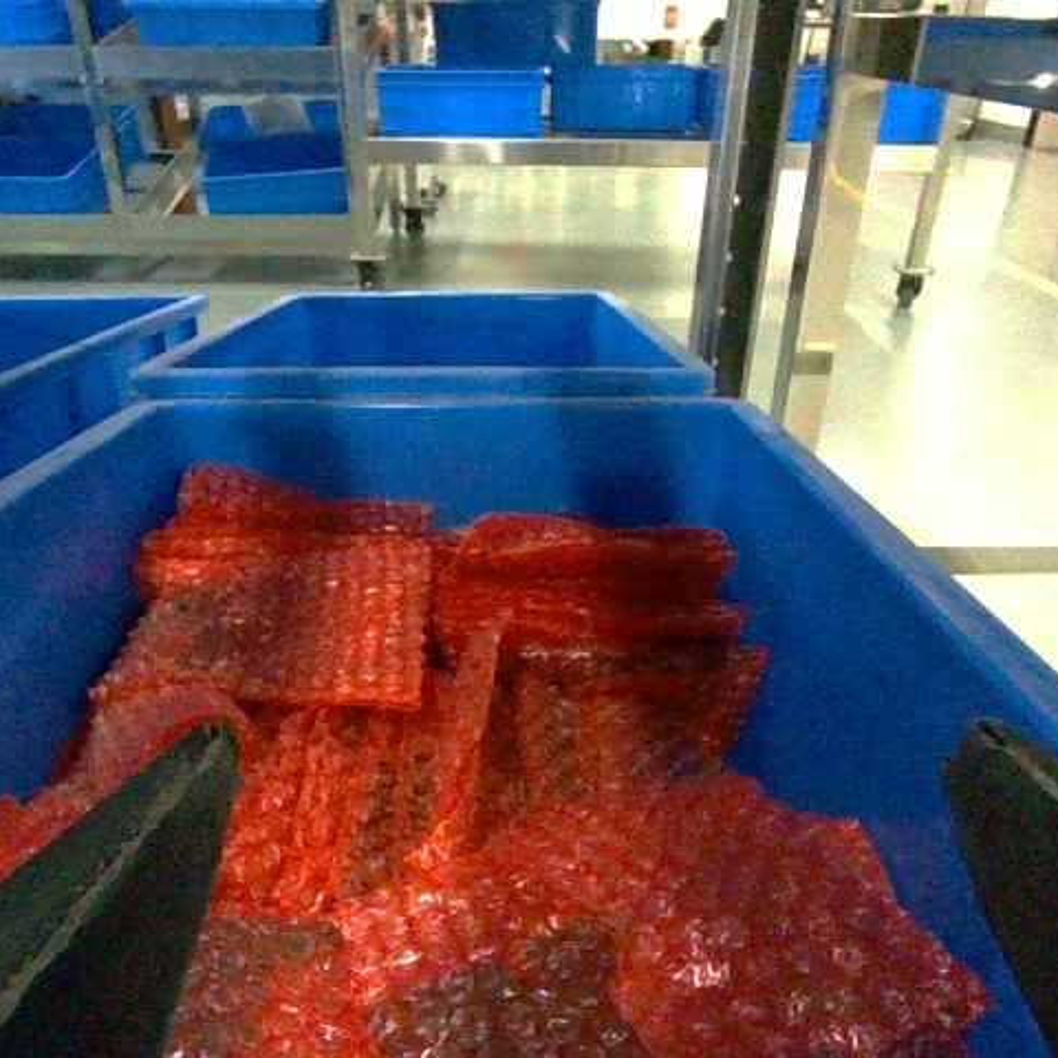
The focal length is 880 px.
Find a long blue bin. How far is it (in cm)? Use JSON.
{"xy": [347, 347], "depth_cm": 94.2}
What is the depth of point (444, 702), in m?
0.357
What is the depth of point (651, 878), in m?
0.240
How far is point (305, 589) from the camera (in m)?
0.409
